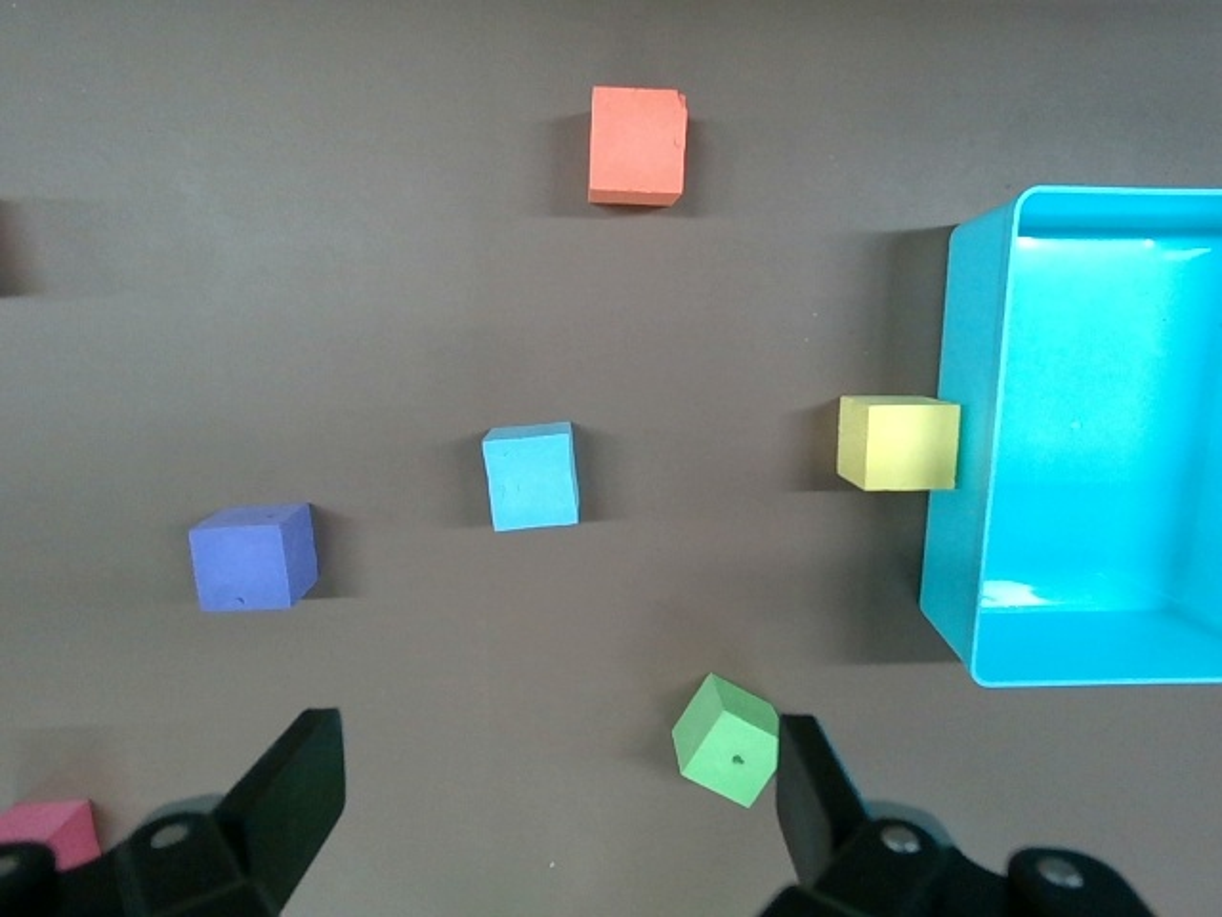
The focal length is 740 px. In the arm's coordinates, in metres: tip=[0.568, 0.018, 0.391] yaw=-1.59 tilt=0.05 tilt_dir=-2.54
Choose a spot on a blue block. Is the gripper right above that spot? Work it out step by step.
Blue block: pixel (252, 553)
Going straight down, the gripper lands at: (579, 457)
Offset right in the picture ≈ -0.221 m
Offset up in the picture ≈ -0.052 m
Picture right, in the arm's axes = (cos(yaw), sin(yaw)) = (cos(-1.59), sin(-1.59)) = (-0.019, -1.000)
Picture up, in the arm's axes = (-sin(yaw), cos(yaw)) = (1.000, -0.019)
Move = offset right × picture right + offset up × picture up = -0.221 × (-0.019, -1.000) + (-0.052) × (1.000, -0.019) = (-0.048, 0.222) m
Goal = tip + move = (0.568, 0.018) + (-0.048, 0.222) = (0.520, 0.240) m
Length of the move = √((-0.048)² + 0.222²) = 0.227 m
Lined up (within 0.02 m)? 0.227 ≥ 0.02, so no
